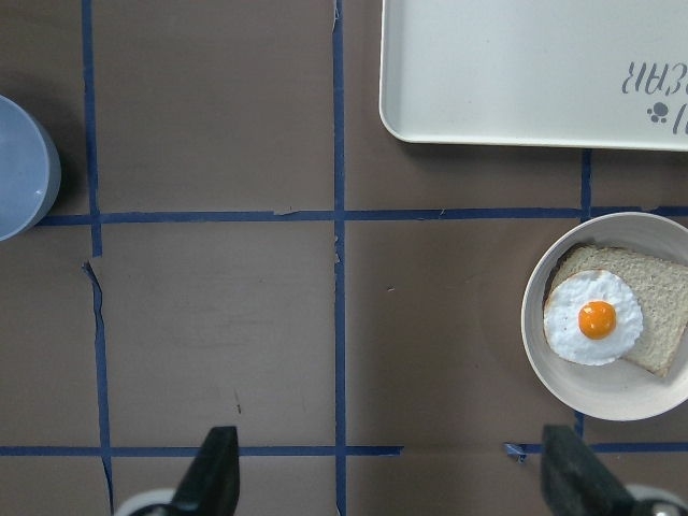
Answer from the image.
Prompt: Would the fried egg need to be moved right to sit directly in line with the unmoving gripper? Return a boolean.
Response: False

Prompt: Measured directly from the gripper's fingertips, is the bread at most 30 centimeters away? Return a boolean.
Response: False

Prompt: Does moving the gripper forward 50 centimeters result in the fingertips passing the fried egg? Return a boolean.
Response: True

